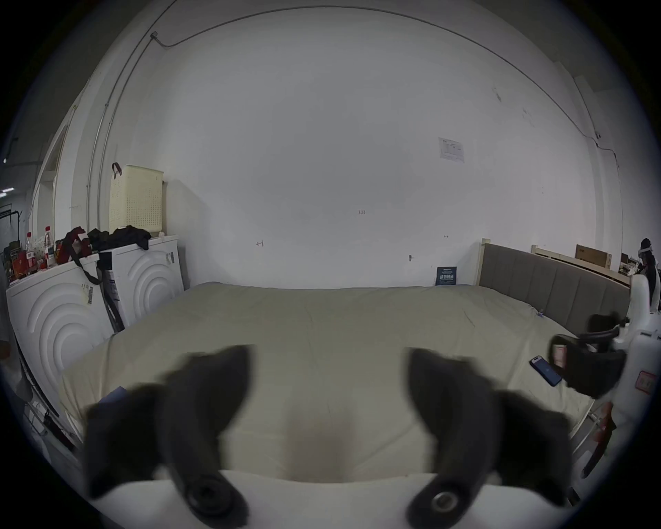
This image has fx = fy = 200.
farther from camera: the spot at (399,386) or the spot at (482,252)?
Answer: The spot at (482,252)
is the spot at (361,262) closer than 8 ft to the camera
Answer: Yes
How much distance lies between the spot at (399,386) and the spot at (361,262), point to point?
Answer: 2.8 ft
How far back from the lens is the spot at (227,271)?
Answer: 4.0 ft
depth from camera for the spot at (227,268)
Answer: 4.0 ft
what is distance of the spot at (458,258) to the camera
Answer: 4.0 ft
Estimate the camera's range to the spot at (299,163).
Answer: 3.6 ft
